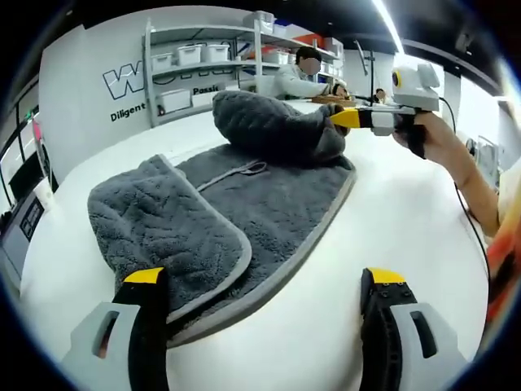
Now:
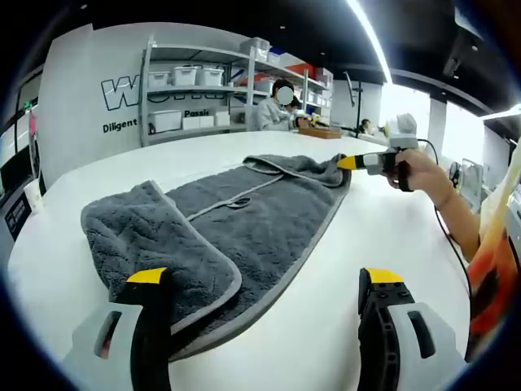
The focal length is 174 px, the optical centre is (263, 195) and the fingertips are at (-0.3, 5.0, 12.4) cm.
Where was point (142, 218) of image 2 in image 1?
[148, 195]
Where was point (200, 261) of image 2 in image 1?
[206, 235]
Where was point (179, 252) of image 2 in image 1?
[185, 227]
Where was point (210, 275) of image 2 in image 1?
[215, 253]
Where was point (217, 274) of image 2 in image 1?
[223, 251]
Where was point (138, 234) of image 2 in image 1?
[144, 211]
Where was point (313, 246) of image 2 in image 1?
[334, 211]
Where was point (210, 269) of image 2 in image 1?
[215, 245]
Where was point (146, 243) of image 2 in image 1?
[152, 221]
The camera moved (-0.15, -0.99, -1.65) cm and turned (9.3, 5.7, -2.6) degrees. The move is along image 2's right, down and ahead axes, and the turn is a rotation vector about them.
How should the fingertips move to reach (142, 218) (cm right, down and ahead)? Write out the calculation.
Same point in image 1: (148, 195)
Lens distortion: too large to triangulate
Depth by eye ~ 14.3 cm
Right of the camera ~ -12.2 cm
Down from the camera ~ 2.4 cm
From the fingertips = (right, down, depth) - fingertips = (-12.2, 2.4, 14.3) - (-0.3, 5.0, 12.4) = (-11.9, -2.6, 1.9) cm
Between the fingers? no
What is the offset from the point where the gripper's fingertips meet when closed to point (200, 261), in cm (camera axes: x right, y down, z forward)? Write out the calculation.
Same point in image 1: (206, 235)
Lens distortion: too large to triangulate
Depth by eye ~ 14.5 cm
Right of the camera ~ -5.9 cm
Down from the camera ~ 6.1 cm
From the fingertips = (right, down, depth) - fingertips = (-5.9, 6.1, 14.5) - (-0.3, 5.0, 12.4) = (-5.6, 1.1, 2.1) cm
Between the fingers? no
